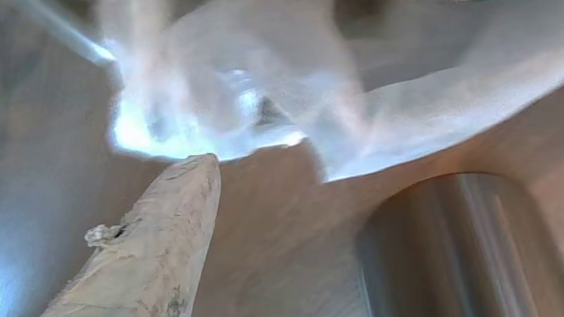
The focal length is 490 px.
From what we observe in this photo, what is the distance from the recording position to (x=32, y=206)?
2.035 ft

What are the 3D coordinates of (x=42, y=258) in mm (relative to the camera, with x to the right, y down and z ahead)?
(-301, 130, 671)

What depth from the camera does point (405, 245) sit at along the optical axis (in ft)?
1.74

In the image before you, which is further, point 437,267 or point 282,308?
point 282,308

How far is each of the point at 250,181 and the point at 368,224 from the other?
0.16 meters

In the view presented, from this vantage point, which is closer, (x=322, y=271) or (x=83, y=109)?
(x=83, y=109)

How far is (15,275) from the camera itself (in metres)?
0.70

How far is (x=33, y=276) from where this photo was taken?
693 millimetres

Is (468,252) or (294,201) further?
(294,201)

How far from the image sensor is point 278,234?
639 millimetres

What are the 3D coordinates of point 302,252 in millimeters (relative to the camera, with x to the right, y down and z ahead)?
(28, 127, 659)

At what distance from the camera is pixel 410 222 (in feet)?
1.79

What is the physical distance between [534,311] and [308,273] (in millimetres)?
332

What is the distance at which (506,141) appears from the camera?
1.819 feet

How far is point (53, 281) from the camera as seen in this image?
2.284 feet

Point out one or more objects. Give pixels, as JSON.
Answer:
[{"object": "bag", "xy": [406, 80]}]

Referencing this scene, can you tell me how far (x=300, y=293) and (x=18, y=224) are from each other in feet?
1.20

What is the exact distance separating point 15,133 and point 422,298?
453 millimetres
